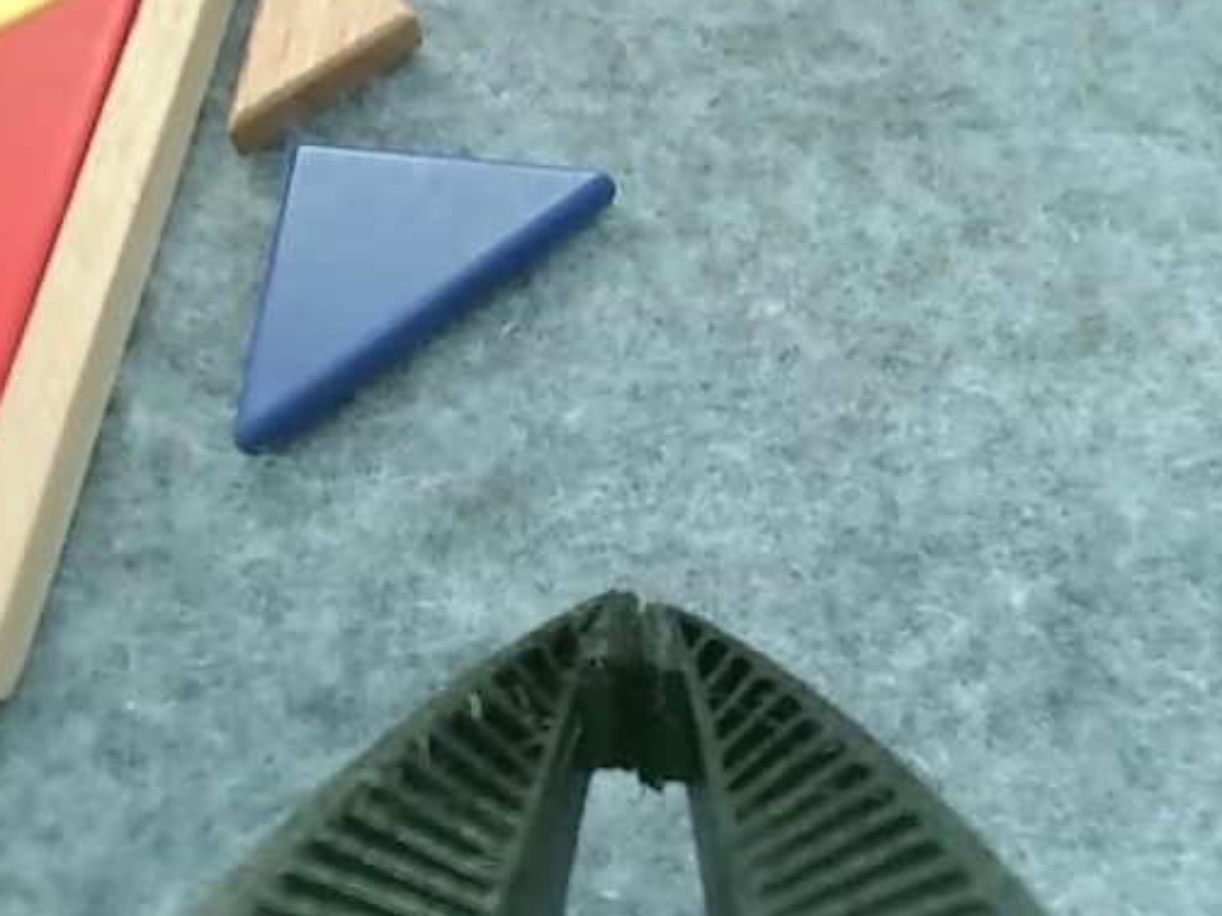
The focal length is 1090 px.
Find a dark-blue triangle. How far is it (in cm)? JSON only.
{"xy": [389, 241], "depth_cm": 15.8}
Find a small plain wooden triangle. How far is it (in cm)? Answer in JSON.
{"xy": [331, 23], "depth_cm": 17.0}
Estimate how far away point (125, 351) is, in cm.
16.0
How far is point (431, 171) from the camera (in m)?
0.162
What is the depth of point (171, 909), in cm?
13.7
